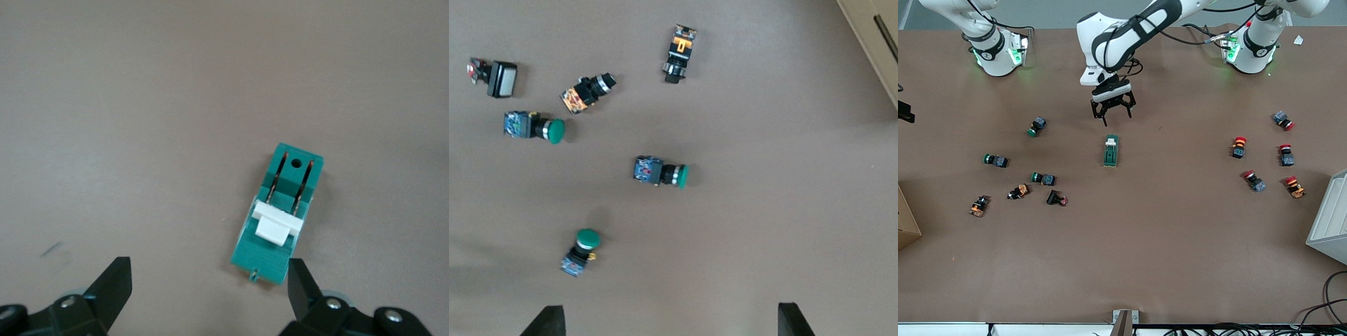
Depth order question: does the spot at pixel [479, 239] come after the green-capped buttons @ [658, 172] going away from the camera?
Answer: yes
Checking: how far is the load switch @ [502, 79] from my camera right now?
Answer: 0.525m
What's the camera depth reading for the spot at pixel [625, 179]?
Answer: 0.582m
